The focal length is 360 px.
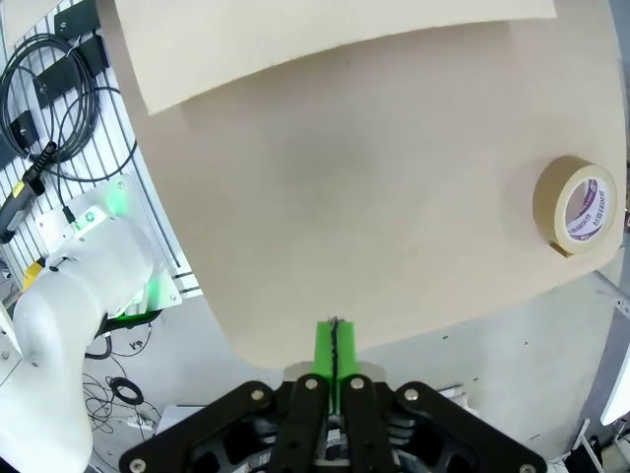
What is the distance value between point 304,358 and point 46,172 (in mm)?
530

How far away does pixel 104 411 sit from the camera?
1.812 meters

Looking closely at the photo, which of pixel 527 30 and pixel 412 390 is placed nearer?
pixel 412 390

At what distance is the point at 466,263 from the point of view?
401 mm

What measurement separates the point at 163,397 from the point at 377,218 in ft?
6.005

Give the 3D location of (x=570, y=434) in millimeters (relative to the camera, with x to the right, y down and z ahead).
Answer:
(2162, 1603, 2108)

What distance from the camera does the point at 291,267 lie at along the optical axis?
398mm

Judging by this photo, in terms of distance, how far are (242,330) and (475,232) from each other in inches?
12.23

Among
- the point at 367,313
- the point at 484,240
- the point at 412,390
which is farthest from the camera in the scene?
the point at 367,313

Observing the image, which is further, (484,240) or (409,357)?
(409,357)

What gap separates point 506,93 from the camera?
31.8 centimetres

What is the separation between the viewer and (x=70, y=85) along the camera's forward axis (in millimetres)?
417

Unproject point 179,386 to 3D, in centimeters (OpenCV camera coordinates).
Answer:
(-71.9, 74.8, 166.6)

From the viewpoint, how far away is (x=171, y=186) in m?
0.359

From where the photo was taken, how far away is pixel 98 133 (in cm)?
46.6

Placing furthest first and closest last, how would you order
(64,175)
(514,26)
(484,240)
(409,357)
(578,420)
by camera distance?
(578,420) > (409,357) > (64,175) > (484,240) > (514,26)

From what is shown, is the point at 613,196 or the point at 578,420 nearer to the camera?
the point at 613,196

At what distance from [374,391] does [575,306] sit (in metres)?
2.015

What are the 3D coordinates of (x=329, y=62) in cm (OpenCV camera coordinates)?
(1.3, -17.7, 31.0)

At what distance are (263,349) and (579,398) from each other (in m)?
2.676

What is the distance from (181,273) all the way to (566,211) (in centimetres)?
57.9

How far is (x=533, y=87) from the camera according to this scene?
0.313 m

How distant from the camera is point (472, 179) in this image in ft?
1.177
